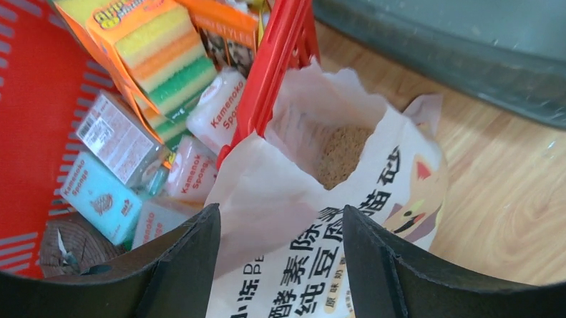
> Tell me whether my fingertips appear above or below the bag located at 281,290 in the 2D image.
above
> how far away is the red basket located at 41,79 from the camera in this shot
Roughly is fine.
34 cm
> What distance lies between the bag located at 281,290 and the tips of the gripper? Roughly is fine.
9 cm
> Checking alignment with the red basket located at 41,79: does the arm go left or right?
left
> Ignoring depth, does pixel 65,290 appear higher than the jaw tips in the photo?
no
